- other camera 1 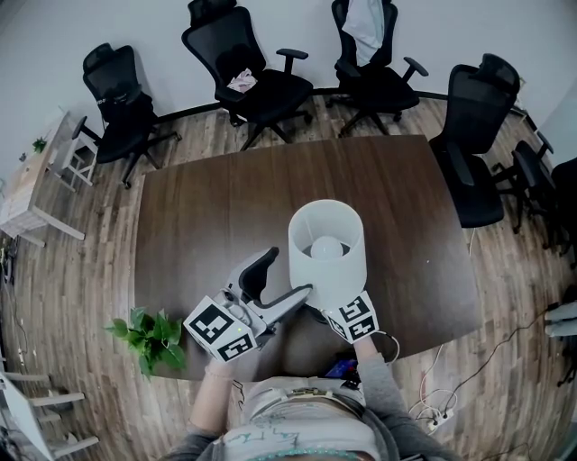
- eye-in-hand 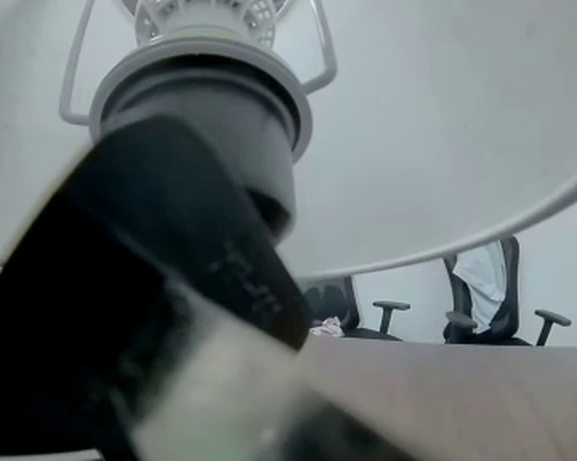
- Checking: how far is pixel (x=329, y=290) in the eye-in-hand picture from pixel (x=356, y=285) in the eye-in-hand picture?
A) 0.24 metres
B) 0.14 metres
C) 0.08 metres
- A) 0.24 metres
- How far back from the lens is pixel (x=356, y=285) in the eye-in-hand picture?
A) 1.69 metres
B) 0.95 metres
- A) 1.69 metres
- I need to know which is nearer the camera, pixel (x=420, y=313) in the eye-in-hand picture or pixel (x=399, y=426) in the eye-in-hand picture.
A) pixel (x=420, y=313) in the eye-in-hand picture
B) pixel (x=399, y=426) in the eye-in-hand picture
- B) pixel (x=399, y=426) in the eye-in-hand picture
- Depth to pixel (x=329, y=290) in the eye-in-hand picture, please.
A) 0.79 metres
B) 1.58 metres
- B) 1.58 metres
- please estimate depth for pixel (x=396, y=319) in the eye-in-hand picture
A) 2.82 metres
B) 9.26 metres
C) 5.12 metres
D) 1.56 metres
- D) 1.56 metres
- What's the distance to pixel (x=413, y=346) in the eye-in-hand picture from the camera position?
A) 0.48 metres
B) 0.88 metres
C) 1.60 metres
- A) 0.48 metres
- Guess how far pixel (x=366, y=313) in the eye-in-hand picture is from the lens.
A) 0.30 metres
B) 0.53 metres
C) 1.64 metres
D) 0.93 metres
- C) 1.64 metres
